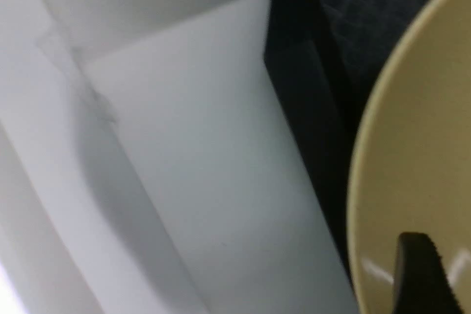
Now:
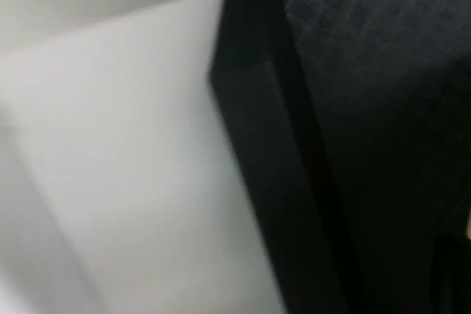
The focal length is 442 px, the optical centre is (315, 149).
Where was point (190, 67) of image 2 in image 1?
[247, 54]
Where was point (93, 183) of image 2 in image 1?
[175, 155]
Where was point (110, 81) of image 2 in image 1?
[185, 71]
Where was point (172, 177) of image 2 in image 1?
[237, 146]
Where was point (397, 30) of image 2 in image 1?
[413, 9]
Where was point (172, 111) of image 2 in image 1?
[235, 91]
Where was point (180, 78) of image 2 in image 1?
[240, 64]
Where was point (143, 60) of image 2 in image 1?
[210, 52]
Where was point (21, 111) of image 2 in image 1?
[117, 100]
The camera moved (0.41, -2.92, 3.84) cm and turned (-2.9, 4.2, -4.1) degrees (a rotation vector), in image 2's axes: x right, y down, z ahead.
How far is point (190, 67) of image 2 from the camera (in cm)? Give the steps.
Same point in image 1: (247, 54)
Lens distortion: small
With the camera's turn undone = (247, 54) rotated by (2.9, -4.2, 4.1) degrees = (220, 23)
Shift in y = 23 - 67 = -44 px
Pixels from centre = 23 - 149 = -126 px
Depth = (focal length · move down - pixels from centre · move ahead) / shift = (442 · (-2.92) - (-126) · 3.84) / (-44) = (-1290.64 - (-483.84)) / (-44) = -806.8 / (-44) = 18.3 cm
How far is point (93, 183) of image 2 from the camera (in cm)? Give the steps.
Same point in image 1: (175, 155)
Lens distortion: small
With the camera's turn undone = (175, 155) rotated by (2.9, -4.2, 4.1) degrees = (139, 121)
Shift in y = 121 - 183 = -62 px
Pixels from centre = 121 - 149 = -28 px
Depth = (focal length · move down - pixels from centre · move ahead) / shift = (442 · (-2.92) - (-28) · 3.84) / (-62) = (-1290.64 - (-107.52)) / (-62) = -1183.12 / (-62) = 19.1 cm
